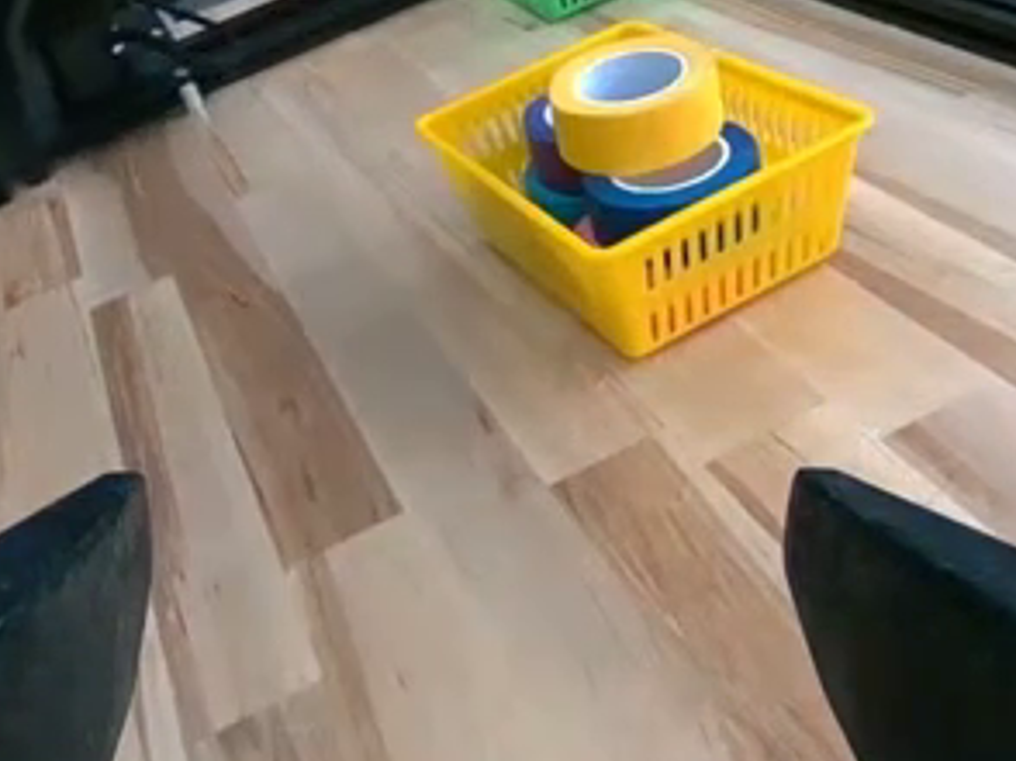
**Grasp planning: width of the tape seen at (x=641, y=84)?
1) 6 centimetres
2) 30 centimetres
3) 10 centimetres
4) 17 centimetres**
1

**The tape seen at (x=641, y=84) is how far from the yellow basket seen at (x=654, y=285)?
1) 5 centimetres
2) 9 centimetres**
2

